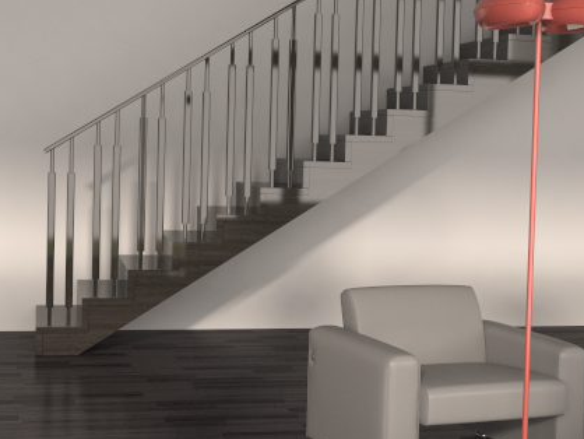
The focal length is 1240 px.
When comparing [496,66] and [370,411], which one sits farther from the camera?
[496,66]

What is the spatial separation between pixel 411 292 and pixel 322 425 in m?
0.73

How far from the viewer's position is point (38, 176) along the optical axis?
8626mm

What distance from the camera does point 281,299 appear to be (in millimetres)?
9020

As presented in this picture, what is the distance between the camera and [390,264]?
917 centimetres

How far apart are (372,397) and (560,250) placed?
4.84 m

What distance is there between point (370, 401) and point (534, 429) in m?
0.82

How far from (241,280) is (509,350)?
12.2 feet

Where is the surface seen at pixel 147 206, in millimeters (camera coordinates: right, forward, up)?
(-1016, 8785, 95)

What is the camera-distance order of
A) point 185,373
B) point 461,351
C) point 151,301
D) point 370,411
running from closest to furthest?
point 370,411
point 461,351
point 185,373
point 151,301

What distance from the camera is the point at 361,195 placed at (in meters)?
9.09

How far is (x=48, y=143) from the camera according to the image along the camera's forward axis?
8620 mm

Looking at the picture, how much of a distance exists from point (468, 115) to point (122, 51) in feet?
8.50

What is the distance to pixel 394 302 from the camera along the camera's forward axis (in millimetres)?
5558

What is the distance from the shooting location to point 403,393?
4847mm

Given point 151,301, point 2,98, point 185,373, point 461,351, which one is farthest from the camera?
point 2,98

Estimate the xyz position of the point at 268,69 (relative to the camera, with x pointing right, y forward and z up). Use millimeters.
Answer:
(-163, 8886, 1079)

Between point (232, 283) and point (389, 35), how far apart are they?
2138mm

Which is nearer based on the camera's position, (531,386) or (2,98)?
(531,386)

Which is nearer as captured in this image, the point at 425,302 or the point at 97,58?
the point at 425,302

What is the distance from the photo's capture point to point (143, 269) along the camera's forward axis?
786 cm

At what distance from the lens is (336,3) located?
313 inches

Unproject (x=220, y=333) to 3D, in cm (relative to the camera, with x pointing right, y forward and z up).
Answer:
(-50, 875, -80)
